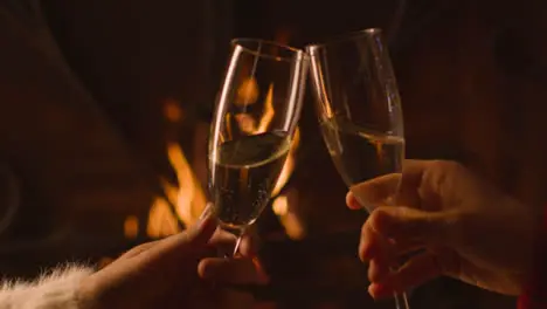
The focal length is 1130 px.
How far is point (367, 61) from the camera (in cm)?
82.2
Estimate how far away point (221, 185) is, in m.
0.817
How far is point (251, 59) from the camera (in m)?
0.820
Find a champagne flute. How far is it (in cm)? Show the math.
Position in the image: (253, 128)
Edge pixels: (234, 254), (274, 43)
Apparent size = sqrt((274 - 234)**2 + (254 - 43)**2) = 215 px
Real size ~ 15.5 cm
Distance from the camera = focal length * real size / apparent size = 1130 * 15.5 / 215 = 81.5 cm
